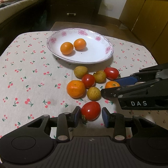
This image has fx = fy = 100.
Input: From the camera, how far is the flowered plate at (92, 58)?
[1] 5.5 in [2] 17.7 in [3] 9.9 in [4] 3.1 in
Output: 3
Input: I'm about to grab the red tomato at (90, 112). How wide is it?
[1] 0.6 in [2] 2.6 in [3] 5.4 in [4] 1.3 in
Output: 4
Input: How much distance separates the camera from the cherry-print cloth at (27, 64)?
[1] 14.5 in [2] 7.8 in
Output: 2
Input: What is the distance between the camera and the red tomato at (90, 112)?
[1] 5.6 in [2] 8.0 in [3] 11.6 in
Output: 1
